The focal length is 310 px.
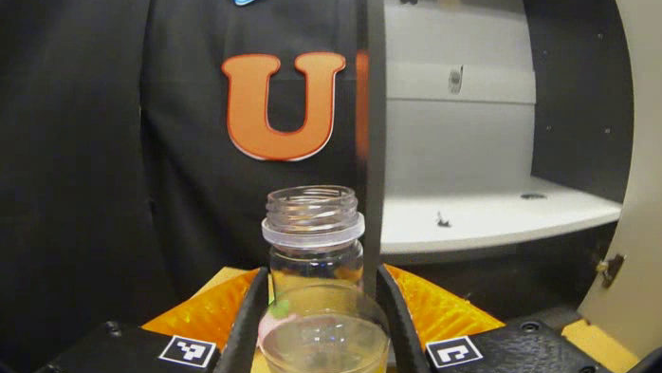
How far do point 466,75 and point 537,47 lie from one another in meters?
0.173

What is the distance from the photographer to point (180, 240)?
2.600ft

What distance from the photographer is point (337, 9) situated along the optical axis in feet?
2.146

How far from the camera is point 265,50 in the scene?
0.682m

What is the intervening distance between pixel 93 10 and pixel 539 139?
3.520ft

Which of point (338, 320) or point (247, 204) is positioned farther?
point (247, 204)

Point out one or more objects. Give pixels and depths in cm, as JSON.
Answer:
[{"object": "cabinet", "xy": [486, 218], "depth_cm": 30.6}]

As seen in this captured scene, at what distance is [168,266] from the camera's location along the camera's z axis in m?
0.820

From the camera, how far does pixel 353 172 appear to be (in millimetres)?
709

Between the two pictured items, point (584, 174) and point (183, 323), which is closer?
point (183, 323)

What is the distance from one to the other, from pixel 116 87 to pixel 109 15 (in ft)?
0.760

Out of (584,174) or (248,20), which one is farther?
(248,20)

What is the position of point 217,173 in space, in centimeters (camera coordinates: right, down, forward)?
(-29.2, -3.1, 74.5)

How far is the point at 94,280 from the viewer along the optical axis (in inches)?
22.60

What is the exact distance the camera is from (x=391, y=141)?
49.3cm

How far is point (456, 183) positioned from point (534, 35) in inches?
14.33

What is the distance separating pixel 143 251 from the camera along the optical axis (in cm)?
72.7

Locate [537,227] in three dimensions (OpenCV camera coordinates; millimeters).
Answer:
(214, 59, 264)
